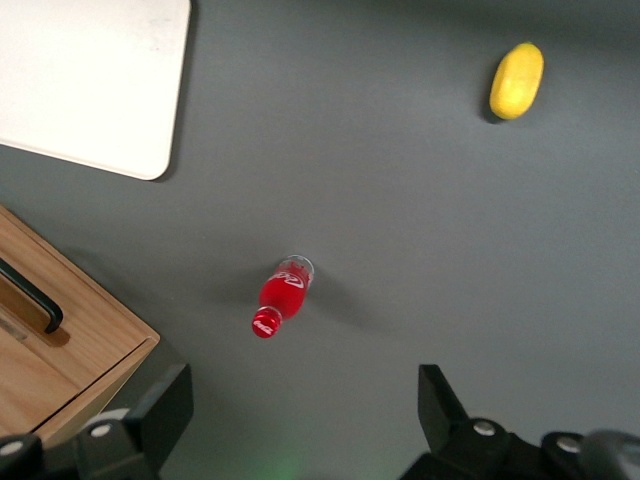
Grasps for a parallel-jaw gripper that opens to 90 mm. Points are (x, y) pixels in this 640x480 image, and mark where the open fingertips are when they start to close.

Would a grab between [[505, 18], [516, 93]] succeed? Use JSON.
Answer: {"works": false, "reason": "finger_hits_object"}

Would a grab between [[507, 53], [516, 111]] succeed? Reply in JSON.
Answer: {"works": false, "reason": "finger_hits_object"}

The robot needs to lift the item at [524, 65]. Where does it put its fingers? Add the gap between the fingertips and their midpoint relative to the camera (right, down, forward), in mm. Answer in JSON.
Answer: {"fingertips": [[477, 93], [548, 70]], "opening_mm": 89, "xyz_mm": [236, -199, 480]}

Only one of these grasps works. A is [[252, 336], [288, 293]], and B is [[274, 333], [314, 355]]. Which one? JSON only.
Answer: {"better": "A", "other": "finger_hits_object"}

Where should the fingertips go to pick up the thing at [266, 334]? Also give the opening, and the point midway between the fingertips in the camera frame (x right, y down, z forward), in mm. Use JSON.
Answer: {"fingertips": [[250, 304], [290, 326]], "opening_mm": 50, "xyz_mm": [-59, 82, 422]}

